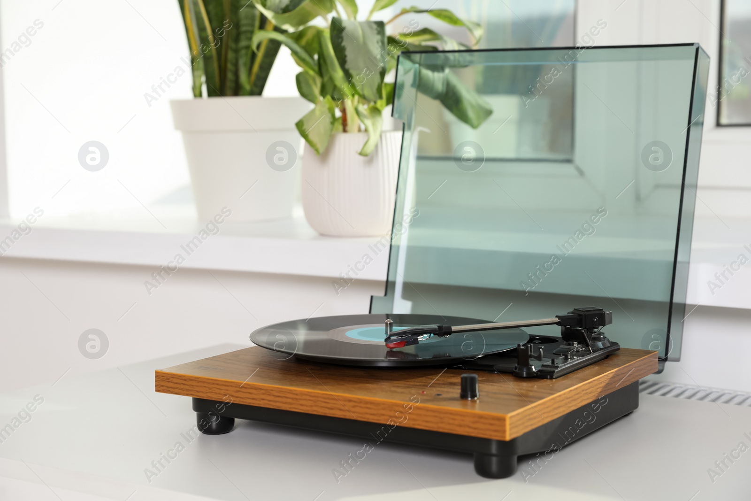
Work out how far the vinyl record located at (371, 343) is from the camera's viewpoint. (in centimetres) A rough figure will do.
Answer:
121 cm from the camera.
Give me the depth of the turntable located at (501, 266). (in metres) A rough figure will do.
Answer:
I'd estimate 1.48 m.
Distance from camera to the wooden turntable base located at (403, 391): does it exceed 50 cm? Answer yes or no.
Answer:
Yes
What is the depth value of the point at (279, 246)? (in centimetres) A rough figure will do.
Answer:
175 cm or so.
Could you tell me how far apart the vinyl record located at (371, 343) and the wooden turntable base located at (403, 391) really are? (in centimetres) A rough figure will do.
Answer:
~12 cm
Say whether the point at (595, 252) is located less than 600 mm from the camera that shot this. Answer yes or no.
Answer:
No
